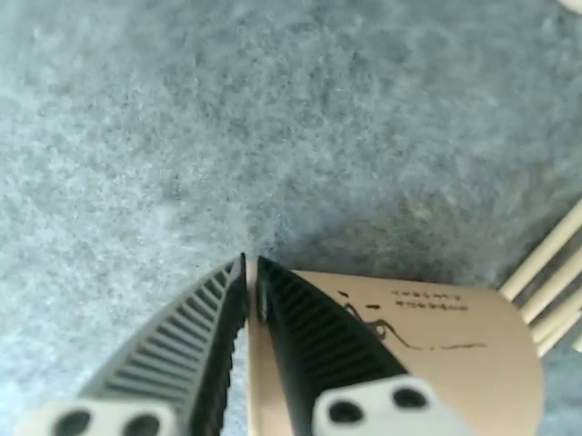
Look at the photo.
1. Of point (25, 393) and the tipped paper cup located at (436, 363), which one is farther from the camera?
Point (25, 393) is the farther one.
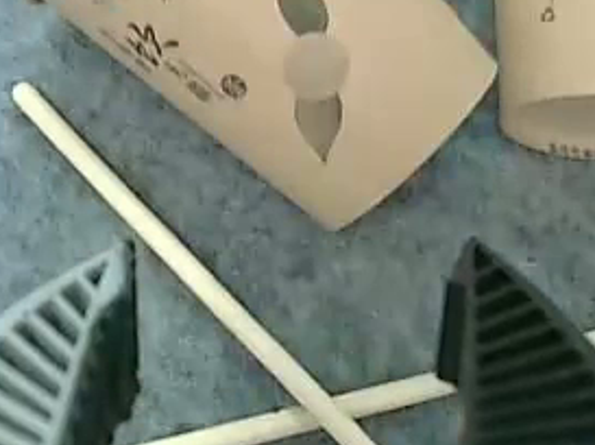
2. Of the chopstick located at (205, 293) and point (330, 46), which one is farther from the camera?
The chopstick located at (205, 293) is the farther one.
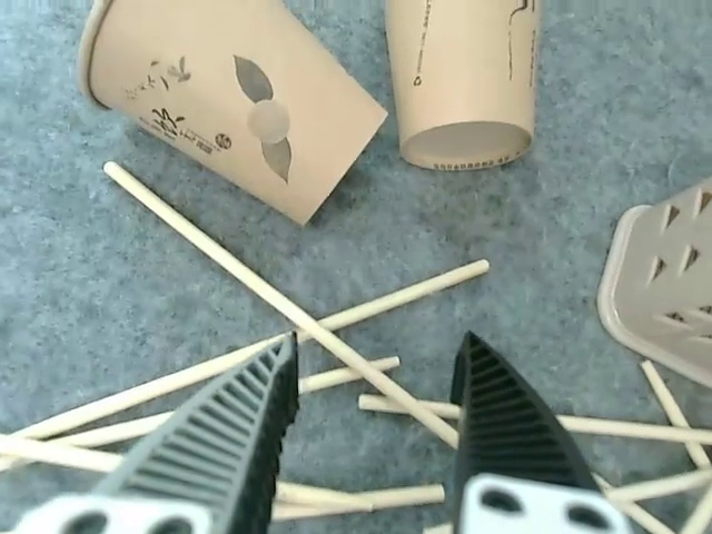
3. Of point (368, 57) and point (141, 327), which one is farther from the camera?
Point (368, 57) is the farther one.
